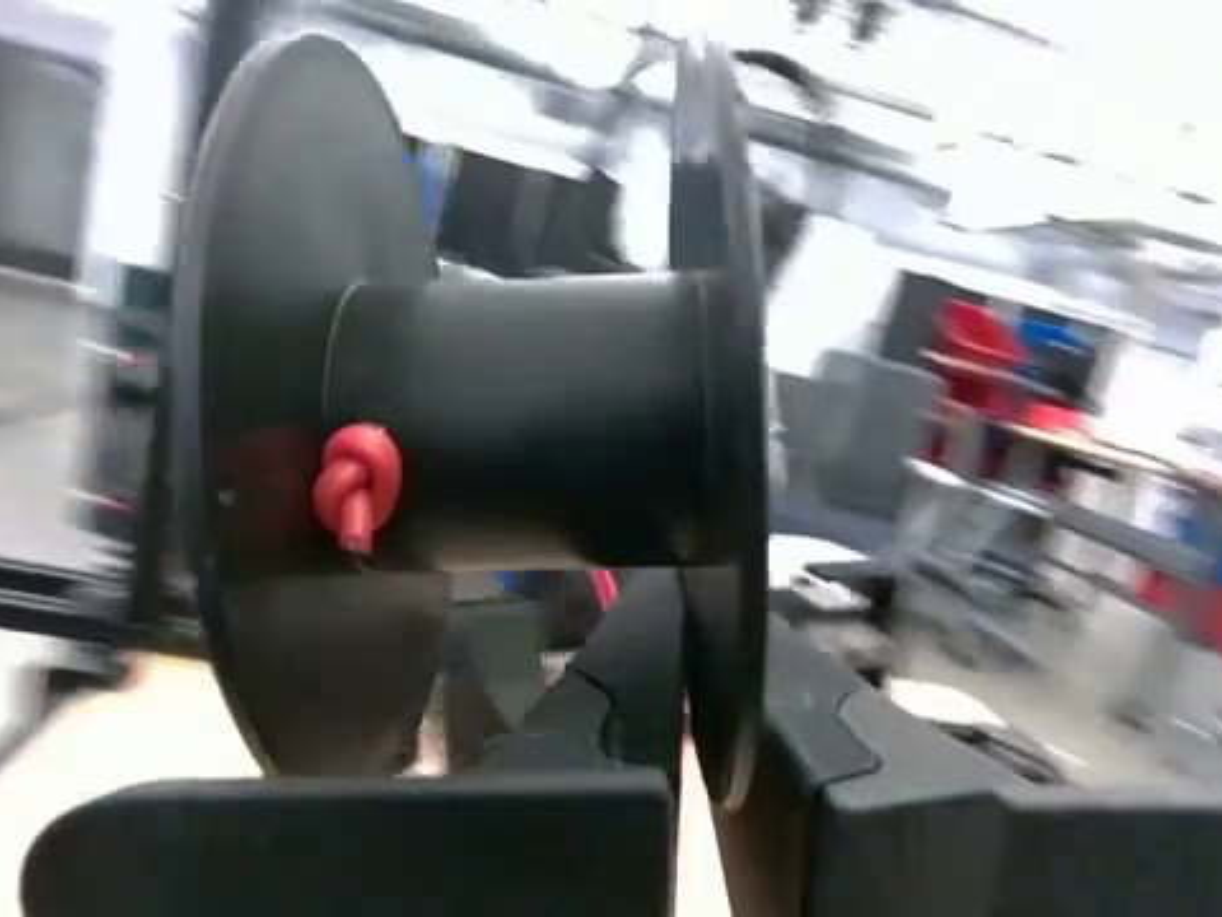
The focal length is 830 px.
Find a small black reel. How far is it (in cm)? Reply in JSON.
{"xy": [512, 421], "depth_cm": 9.2}
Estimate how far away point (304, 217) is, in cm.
8.6
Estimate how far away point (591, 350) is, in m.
0.093
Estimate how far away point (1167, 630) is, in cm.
310.7
